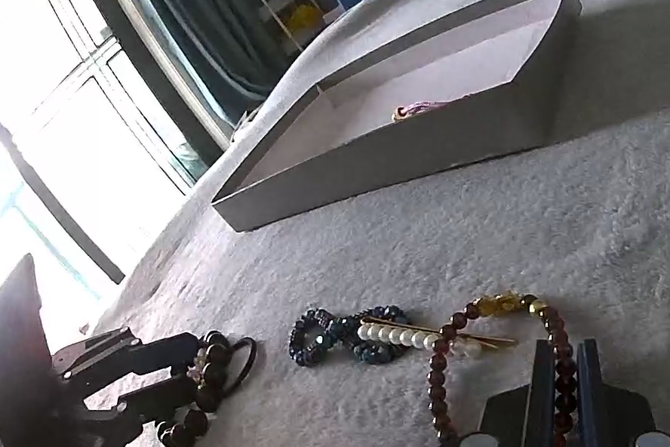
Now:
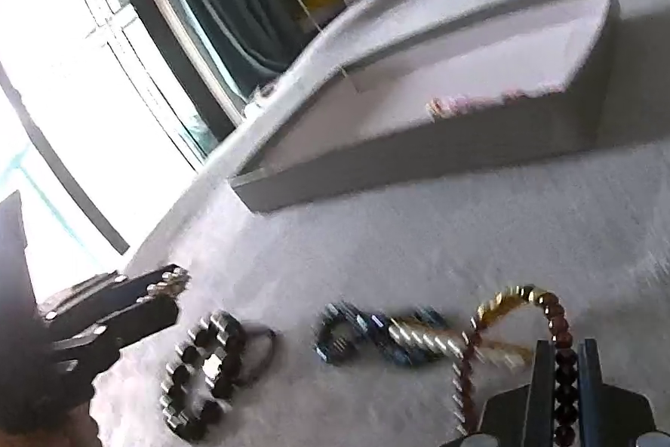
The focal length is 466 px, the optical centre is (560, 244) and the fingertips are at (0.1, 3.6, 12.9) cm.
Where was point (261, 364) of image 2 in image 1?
[242, 373]
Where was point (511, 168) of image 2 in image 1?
[472, 166]
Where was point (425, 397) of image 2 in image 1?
[389, 392]
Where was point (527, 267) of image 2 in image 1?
[485, 260]
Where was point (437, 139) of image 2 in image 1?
[402, 145]
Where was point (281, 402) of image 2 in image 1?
[260, 408]
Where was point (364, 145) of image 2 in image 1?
[336, 157]
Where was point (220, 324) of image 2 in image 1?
[207, 339]
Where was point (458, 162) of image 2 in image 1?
[422, 166]
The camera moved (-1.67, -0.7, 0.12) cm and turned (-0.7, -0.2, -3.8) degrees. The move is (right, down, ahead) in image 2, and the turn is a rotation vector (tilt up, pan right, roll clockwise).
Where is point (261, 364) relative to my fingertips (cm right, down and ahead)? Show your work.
Match in image 1: (242, 373)
Lens distortion: too large to triangulate
Depth by eye ≈ 19.1 cm
Right of the camera ≈ -14.9 cm
Down from the camera ≈ 6.0 cm
Offset = (right, down, depth) - fingertips = (-14.9, 6.0, 19.1) - (0.1, 3.6, 12.9) = (-15.0, 2.4, 6.2) cm
Between the fingers? no
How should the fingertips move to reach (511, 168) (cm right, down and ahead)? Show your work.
Match in image 1: (472, 166)
Lens distortion: small
With the camera's turn undone = (472, 166) rotated by (0.7, 0.2, 3.8) degrees = (479, 155)
Shift in x = 479 - 511 = -32 px
Pixels from centre = 479 - 560 = -81 px
Depth = (focal length × move right - pixels from centre × move ahead) / shift = (466 × (-1.67) - (-81) × 0.12) / (-32) = (-778.22 - (-9.72)) / (-32) = -768.5 / (-32) = 24.0 cm
Right of the camera = (x - centre x) × depth / focal length = (511 - 560) × 24.0 / 466 = -2.5 cm
Down from the camera = (y - centre y) × depth / focal length = (168 - 244) × 24.0 / 466 = -3.9 cm
Offset = (right, down, depth) - fingertips = (-2.5, -3.9, 24.0) - (0.1, 3.6, 12.9) = (-2.6, -7.5, 11.1) cm
Between the fingers? no
